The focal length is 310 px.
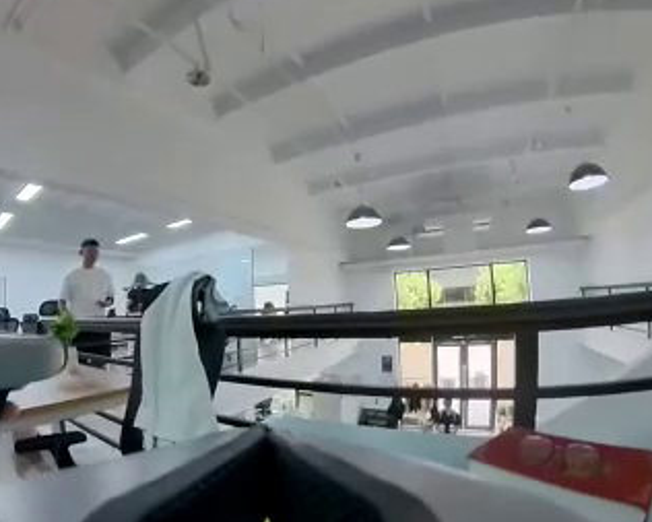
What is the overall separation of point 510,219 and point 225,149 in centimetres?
554.4

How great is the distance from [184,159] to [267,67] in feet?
4.862

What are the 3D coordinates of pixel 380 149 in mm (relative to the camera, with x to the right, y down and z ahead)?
(934, -1859, 5142)

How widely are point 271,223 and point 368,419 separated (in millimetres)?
4762

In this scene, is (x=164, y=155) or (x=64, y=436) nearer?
(x=64, y=436)

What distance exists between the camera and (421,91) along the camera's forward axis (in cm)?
400.1

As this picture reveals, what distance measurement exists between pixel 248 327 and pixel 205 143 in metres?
3.566

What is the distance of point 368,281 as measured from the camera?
6926 mm

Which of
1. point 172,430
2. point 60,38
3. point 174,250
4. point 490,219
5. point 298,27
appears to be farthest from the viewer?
point 490,219

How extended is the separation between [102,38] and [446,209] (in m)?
6.376

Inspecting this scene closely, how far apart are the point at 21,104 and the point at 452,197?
685.2cm

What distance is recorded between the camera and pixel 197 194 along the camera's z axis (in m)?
3.599

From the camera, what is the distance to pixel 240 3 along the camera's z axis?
2389 mm

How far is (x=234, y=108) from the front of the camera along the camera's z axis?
12.239 ft

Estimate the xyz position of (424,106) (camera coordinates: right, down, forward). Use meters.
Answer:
(1.447, -2.226, 4.292)

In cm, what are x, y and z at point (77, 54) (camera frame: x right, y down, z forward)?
(-233.0, -209.9, 218.2)

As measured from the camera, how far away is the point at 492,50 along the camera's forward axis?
3232 millimetres

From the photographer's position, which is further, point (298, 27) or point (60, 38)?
point (298, 27)

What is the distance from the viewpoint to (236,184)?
430.0 centimetres

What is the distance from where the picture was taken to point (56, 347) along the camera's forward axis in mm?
131

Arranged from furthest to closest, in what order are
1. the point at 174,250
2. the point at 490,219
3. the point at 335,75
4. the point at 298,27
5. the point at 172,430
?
the point at 490,219, the point at 174,250, the point at 335,75, the point at 298,27, the point at 172,430

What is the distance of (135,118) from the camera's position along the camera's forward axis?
2.861 meters

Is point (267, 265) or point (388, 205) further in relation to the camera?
point (388, 205)
